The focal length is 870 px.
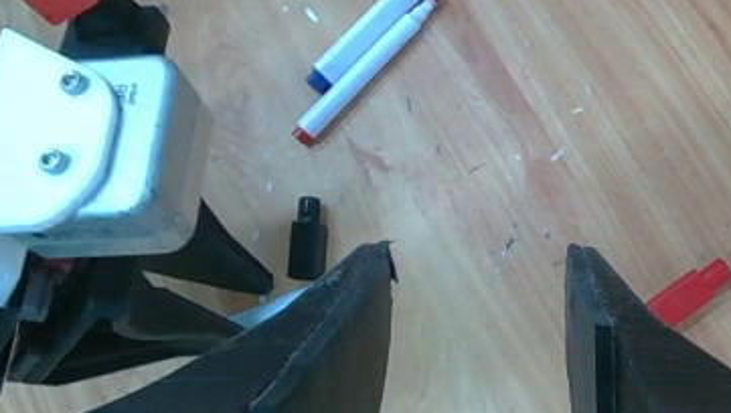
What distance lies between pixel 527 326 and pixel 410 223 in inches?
2.52

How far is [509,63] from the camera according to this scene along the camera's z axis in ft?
1.187

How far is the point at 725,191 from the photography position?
324 millimetres

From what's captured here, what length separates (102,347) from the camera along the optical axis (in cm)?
31.5

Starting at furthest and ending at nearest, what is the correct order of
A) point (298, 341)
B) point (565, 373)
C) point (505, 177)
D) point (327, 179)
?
point (327, 179), point (505, 177), point (565, 373), point (298, 341)

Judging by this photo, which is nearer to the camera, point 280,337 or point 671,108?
point 280,337

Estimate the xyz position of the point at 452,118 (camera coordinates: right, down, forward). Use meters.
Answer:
(0.037, -0.037, 0.364)

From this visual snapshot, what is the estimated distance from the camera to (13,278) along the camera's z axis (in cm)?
22.9

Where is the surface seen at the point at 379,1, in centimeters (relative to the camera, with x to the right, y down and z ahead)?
(0.7, -8.8, 37.4)

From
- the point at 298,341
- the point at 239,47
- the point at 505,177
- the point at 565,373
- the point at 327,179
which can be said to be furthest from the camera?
the point at 239,47

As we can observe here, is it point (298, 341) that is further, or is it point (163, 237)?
point (163, 237)

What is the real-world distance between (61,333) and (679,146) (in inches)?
8.97

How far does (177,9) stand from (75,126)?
0.741ft

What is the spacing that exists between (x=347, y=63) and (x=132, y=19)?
168mm

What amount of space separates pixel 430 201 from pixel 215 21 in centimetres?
13.4

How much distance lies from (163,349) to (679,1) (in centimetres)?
24.5

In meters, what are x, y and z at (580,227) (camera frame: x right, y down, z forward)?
(0.085, 0.009, 0.338)

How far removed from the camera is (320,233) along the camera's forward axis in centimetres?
36.3

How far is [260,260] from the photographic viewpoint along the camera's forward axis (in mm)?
377

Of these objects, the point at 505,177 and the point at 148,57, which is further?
the point at 505,177

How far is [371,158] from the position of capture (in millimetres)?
371

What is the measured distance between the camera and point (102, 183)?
0.655ft

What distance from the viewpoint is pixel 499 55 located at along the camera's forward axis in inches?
14.32
